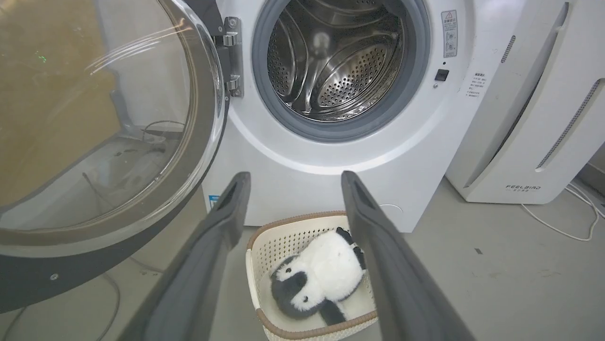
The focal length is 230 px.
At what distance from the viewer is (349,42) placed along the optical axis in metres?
0.748

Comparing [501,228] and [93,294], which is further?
[501,228]

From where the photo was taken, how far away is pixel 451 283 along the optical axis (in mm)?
598

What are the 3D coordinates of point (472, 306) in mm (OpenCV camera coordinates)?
(432, 352, 549)

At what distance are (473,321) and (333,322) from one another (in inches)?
13.47

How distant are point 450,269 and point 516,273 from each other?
20.4 centimetres

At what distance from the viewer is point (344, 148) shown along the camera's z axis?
543 mm

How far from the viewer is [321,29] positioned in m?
0.726

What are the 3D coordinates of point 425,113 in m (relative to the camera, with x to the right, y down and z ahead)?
(0.275, -0.111, 0.497)

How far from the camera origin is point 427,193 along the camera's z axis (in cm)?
60.3

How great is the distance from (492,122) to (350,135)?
584 mm

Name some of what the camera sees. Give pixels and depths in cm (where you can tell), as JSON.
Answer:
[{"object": "washing machine", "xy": [307, 185], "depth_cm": 58.1}, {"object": "cream basket", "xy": [255, 256]}]

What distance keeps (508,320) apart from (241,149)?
0.759 m

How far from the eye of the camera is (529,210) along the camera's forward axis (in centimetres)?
85.3

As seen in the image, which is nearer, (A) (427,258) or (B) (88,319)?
(B) (88,319)

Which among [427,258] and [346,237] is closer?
[346,237]

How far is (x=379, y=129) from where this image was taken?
1.706 feet

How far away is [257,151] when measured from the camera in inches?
20.68
